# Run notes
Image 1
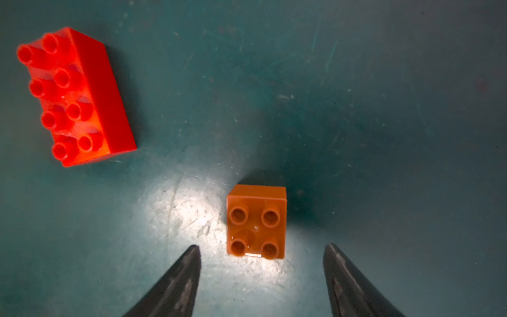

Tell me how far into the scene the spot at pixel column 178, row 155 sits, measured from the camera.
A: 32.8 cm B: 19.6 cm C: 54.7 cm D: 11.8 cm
D
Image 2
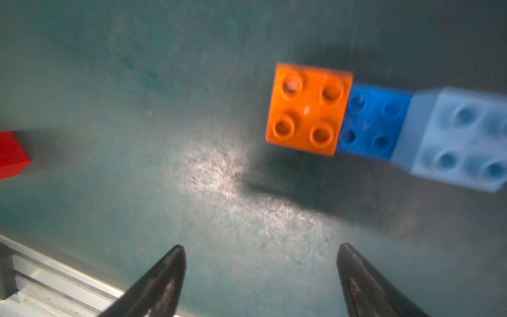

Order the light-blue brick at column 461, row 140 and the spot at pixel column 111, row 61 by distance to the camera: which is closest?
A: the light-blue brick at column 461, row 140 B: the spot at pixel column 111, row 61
A
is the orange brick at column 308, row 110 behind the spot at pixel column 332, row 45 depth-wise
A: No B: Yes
A
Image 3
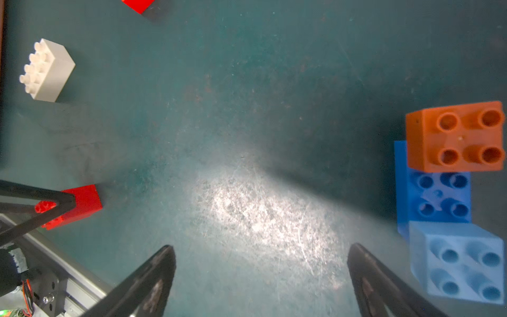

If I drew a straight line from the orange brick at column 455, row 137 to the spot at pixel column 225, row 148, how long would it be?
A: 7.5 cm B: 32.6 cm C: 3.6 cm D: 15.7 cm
D
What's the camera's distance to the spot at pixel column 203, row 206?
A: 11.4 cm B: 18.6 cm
B
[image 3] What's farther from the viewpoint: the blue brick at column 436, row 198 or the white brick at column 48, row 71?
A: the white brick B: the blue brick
A
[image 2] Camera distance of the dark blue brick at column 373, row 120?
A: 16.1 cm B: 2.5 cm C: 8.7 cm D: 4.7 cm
C
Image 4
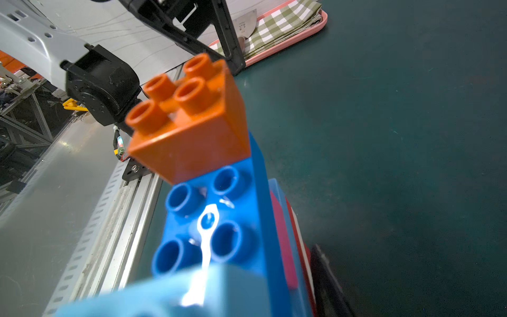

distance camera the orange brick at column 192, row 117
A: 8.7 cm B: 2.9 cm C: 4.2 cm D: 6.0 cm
D
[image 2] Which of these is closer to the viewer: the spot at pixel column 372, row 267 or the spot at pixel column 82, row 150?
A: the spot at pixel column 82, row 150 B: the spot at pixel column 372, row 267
B
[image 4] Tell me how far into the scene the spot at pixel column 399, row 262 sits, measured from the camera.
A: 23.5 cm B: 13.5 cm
B
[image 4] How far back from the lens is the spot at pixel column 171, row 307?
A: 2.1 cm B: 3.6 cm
B
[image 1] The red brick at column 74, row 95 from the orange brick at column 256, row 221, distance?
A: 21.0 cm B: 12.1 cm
B
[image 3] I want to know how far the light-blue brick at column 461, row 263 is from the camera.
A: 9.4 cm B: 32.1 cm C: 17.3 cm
A
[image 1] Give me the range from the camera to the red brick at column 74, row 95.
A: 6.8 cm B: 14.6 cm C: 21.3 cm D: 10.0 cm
D
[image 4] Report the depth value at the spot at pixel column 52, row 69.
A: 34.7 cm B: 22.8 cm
B
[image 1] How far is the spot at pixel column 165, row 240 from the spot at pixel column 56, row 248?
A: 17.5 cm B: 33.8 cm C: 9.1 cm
C
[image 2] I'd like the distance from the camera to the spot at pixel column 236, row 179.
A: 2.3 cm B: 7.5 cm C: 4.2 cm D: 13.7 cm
D
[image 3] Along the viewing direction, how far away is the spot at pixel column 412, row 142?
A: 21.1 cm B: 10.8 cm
B
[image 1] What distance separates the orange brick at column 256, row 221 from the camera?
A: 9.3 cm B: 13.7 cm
A
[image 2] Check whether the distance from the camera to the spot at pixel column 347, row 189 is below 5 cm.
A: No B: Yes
A
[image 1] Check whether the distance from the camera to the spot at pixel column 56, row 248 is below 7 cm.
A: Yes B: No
B
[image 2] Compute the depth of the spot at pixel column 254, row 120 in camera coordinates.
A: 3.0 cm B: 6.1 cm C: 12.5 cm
C
